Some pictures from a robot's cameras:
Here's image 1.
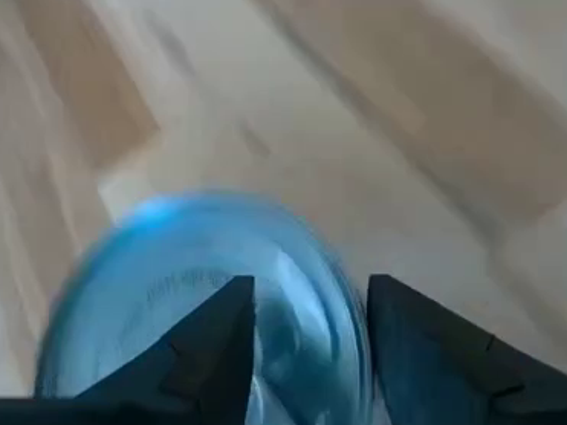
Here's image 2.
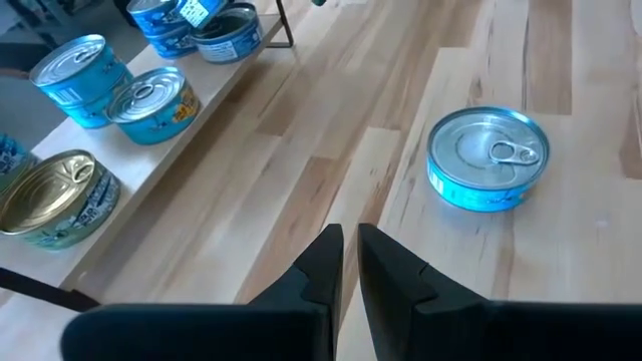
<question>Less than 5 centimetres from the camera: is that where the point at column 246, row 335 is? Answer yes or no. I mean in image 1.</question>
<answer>no</answer>
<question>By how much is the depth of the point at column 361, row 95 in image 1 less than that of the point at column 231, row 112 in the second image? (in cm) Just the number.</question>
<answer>24.7</answer>
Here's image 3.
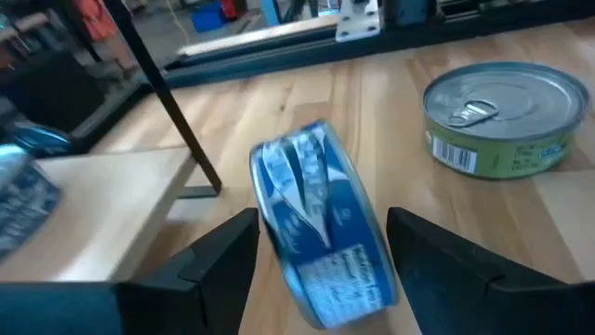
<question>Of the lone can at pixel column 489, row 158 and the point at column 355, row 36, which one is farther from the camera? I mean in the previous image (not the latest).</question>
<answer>point at column 355, row 36</answer>
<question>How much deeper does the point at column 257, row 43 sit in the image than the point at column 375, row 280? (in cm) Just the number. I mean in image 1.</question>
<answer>7.6</answer>
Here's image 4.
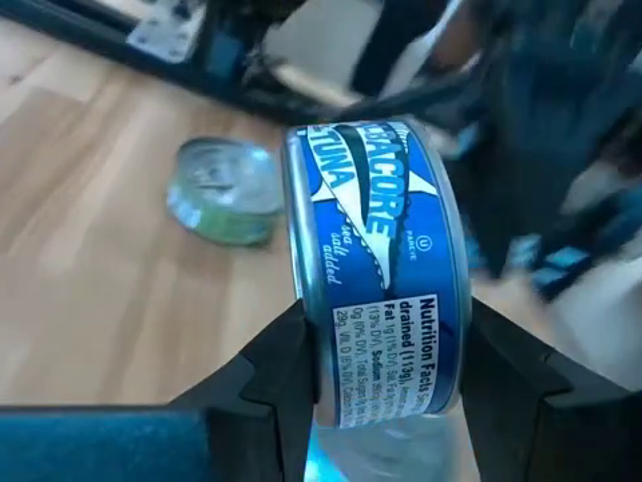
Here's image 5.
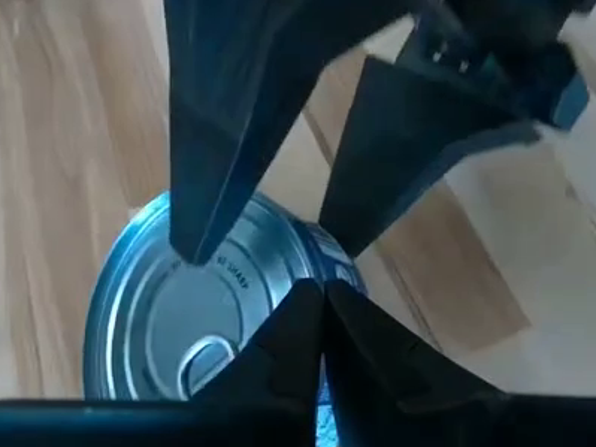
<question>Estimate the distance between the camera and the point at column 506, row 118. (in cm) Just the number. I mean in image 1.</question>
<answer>14.1</answer>
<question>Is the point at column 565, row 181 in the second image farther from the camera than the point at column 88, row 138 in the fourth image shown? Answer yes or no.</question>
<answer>no</answer>
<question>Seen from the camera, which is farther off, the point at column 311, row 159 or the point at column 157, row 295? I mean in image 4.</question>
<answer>point at column 157, row 295</answer>
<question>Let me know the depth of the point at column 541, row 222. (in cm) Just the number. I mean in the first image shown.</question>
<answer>12.8</answer>
